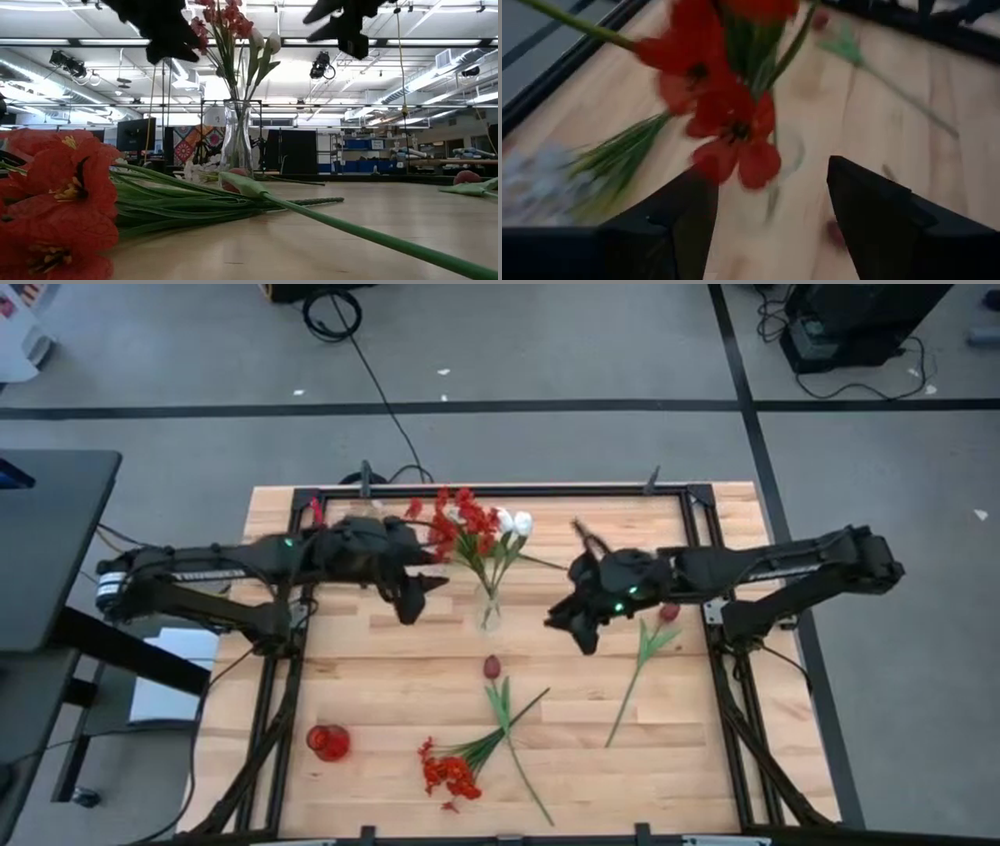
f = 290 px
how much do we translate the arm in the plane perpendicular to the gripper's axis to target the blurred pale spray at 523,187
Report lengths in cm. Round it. I'd say 24 cm left and 11 cm down.
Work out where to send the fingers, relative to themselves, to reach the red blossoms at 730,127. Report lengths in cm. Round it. 2 cm left, 1 cm up and 1 cm forward.
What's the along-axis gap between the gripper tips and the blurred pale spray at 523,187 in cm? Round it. About 15 cm, forward only.
